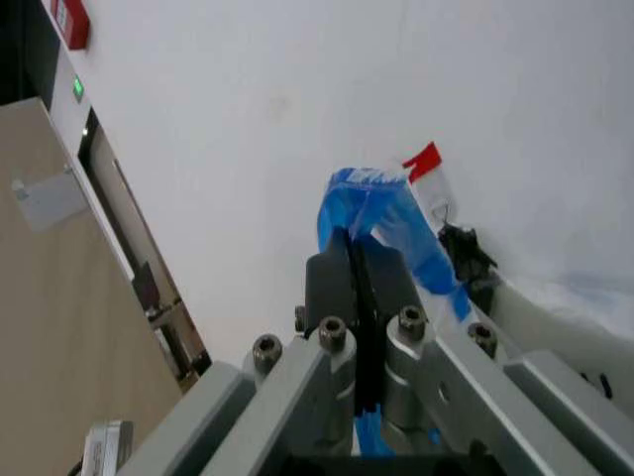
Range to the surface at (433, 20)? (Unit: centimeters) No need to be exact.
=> 39 cm
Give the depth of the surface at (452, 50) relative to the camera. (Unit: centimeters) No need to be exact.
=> 39 cm
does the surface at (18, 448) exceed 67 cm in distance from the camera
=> yes
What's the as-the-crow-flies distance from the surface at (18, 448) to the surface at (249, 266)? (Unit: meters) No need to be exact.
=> 1.77 m
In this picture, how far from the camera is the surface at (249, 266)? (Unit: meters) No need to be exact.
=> 0.73 m
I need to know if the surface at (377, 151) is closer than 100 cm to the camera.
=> yes
